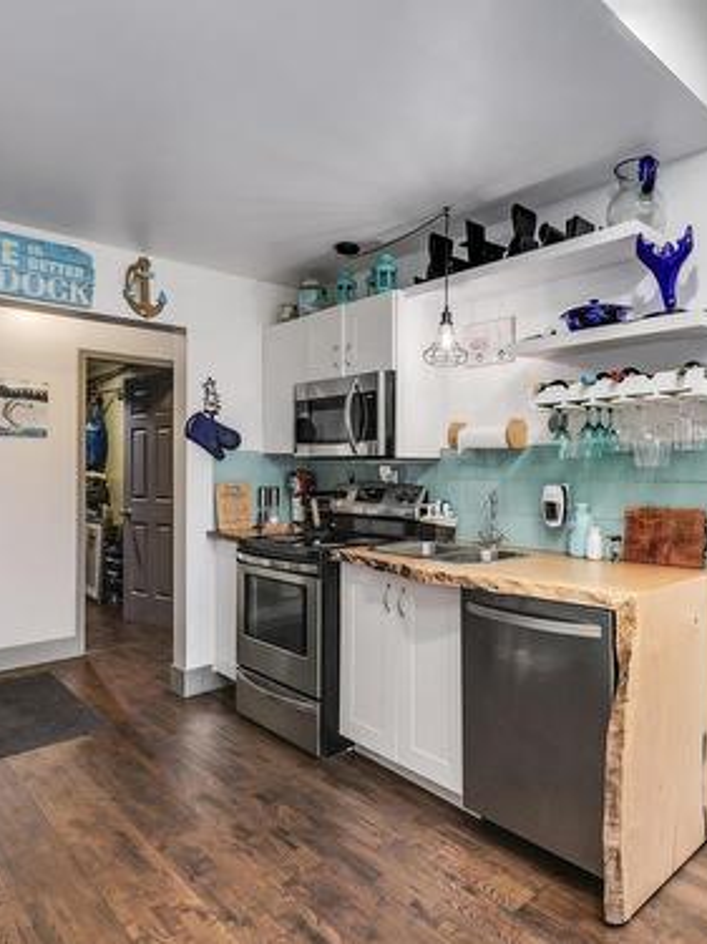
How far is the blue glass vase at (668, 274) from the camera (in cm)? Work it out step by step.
Endpoints: (691, 225), (666, 313)
Physical size ~ 33.0 cm
Apparent size = sqrt((691 - 666)**2 + (313 - 225)**2) = 91 px
Focal length ~ 630 px
Distance from the camera = focal length * physical size / apparent size = 630 * 33.0 / 91 = 228.5 cm
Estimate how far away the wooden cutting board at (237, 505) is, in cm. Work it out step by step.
Endpoints: (234, 482), (234, 535)
Physical size ~ 32.1 cm
Apparent size = 535 - 482 = 53 px
Distance from the camera = focal length * physical size / apparent size = 630 * 32.1 / 53 = 381.6 cm
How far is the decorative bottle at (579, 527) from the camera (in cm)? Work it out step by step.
Endpoints: (583, 502), (574, 556)
Physical size ~ 23.4 cm
Apparent size = sqrt((583 - 574)**2 + (556 - 502)**2) = 55 px
Distance from the camera = focal length * physical size / apparent size = 630 * 23.4 / 55 = 268.0 cm
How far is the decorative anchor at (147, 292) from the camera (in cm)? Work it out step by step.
Endpoints: (131, 263), (155, 318)
Physical size ~ 33.1 cm
Apparent size = sqrt((155 - 131)**2 + (318 - 263)**2) = 60 px
Distance from the camera = focal length * physical size / apparent size = 630 * 33.1 / 60 = 347.6 cm
